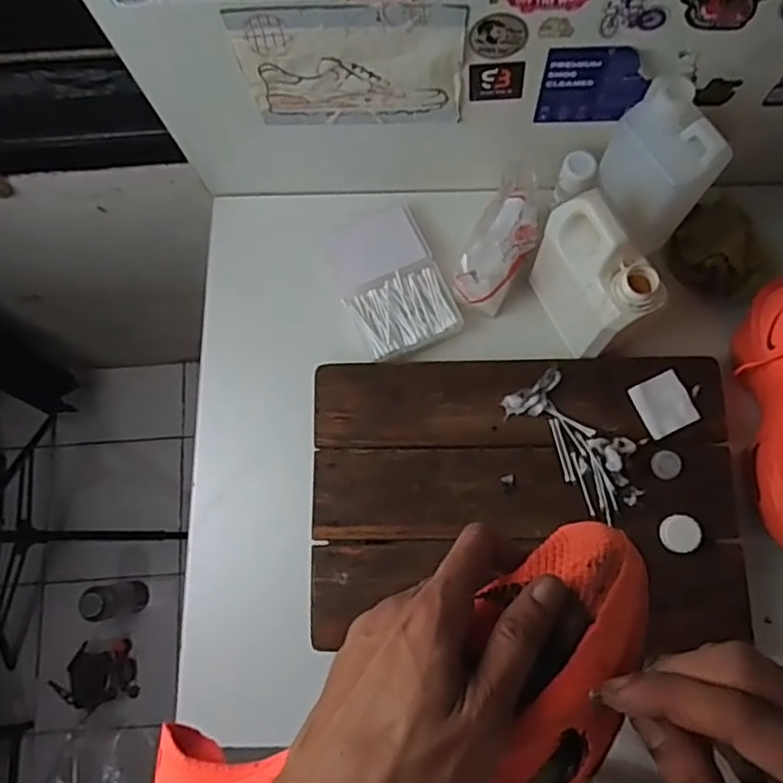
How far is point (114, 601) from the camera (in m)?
1.26
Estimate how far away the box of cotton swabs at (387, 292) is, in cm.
70.5
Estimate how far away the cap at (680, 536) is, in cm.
60.5
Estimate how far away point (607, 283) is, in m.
0.59
